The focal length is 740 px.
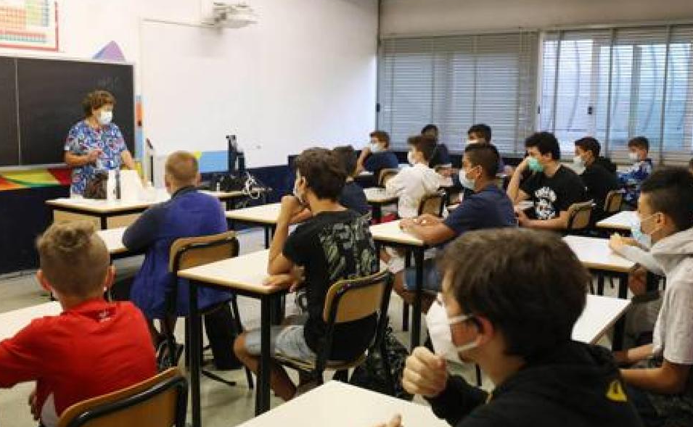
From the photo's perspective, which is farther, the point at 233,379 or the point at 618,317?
the point at 233,379

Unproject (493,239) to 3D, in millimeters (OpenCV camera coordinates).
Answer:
(233, 42, 1182)

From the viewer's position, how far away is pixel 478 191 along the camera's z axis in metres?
4.13

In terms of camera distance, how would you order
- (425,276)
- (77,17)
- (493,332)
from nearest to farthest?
1. (493,332)
2. (425,276)
3. (77,17)

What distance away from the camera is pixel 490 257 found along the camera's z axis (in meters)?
1.15

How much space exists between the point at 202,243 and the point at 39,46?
3508 millimetres

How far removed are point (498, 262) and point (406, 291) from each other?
10.8ft

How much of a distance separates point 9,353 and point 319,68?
26.4 ft

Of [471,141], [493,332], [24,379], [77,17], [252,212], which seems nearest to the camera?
[493,332]

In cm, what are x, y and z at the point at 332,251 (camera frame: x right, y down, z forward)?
(-6, 16, 297)

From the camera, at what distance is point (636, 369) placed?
8.03ft

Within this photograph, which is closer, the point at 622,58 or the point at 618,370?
the point at 618,370

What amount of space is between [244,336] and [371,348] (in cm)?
58

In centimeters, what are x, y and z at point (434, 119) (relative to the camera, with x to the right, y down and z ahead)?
(122, -130, 1040)

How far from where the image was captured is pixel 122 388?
1832mm

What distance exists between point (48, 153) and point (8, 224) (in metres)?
0.70

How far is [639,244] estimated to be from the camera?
3.87 metres

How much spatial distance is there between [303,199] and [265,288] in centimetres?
44

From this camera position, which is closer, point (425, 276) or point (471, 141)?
point (425, 276)

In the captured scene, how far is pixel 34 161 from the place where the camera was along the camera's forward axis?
615 centimetres

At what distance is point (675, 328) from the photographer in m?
2.27

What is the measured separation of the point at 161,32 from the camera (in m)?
7.23

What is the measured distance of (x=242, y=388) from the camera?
12.7 feet
